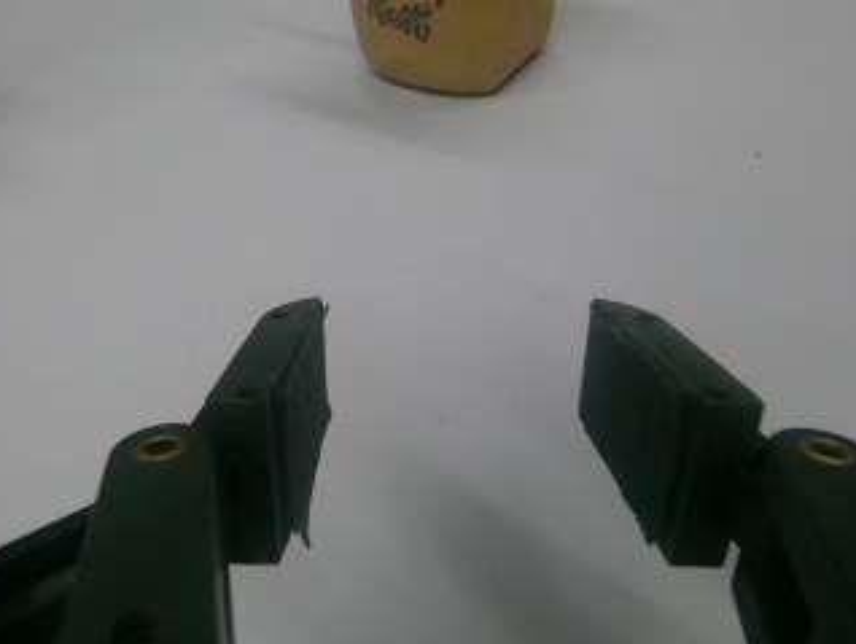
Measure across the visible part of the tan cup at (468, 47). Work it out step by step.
True size: about 7.4 cm
Edges: (362, 47), (539, 47)
Apparent size = 539 - 362 = 177 px
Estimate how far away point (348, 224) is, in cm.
20.4
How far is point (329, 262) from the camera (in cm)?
19.3
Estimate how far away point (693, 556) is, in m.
0.077
